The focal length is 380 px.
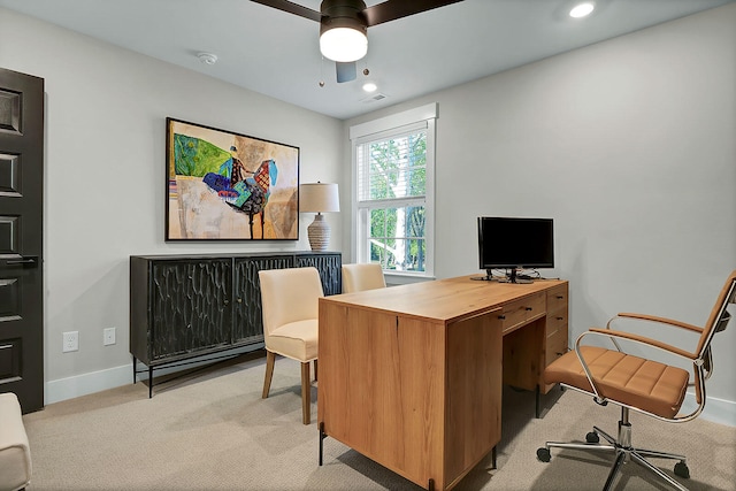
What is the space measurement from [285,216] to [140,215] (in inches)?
51.0

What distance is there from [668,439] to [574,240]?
136 centimetres

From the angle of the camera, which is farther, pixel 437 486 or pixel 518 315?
pixel 518 315

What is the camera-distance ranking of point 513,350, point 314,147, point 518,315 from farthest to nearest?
point 314,147 > point 513,350 > point 518,315

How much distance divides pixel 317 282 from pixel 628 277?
220 centimetres

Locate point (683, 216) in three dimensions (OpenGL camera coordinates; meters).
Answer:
(2.01, 0.18, -2.43)

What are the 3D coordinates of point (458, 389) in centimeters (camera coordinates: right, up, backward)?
(35, -56, -148)

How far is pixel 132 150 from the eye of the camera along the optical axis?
2.88 metres

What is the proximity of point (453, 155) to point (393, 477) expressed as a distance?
2.69 m

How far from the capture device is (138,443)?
2.05 meters

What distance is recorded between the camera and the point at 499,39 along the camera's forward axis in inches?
106

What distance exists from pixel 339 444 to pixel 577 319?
1987 millimetres

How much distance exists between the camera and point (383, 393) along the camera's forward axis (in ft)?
5.26

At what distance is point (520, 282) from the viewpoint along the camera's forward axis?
104 inches

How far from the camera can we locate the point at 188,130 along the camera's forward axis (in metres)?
3.13

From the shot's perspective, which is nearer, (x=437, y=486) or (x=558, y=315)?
(x=437, y=486)

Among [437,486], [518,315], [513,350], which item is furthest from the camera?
[513,350]

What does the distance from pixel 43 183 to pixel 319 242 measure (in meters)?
2.11

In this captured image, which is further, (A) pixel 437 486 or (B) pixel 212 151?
(B) pixel 212 151

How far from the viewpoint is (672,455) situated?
5.74 ft

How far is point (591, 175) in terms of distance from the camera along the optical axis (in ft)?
9.16

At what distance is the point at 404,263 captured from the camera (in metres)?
3.99

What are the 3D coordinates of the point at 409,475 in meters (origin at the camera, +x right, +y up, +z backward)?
(0.17, -0.92, -1.52)
